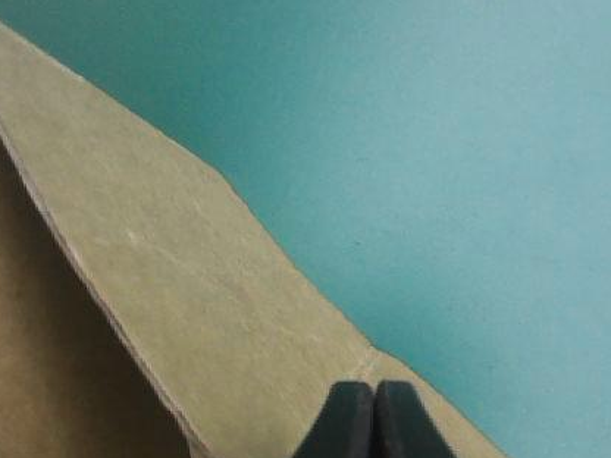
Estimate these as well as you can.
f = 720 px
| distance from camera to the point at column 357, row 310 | 283mm. |
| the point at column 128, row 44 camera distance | 303mm. |
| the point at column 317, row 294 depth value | 281mm. |
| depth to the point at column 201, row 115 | 297mm. |
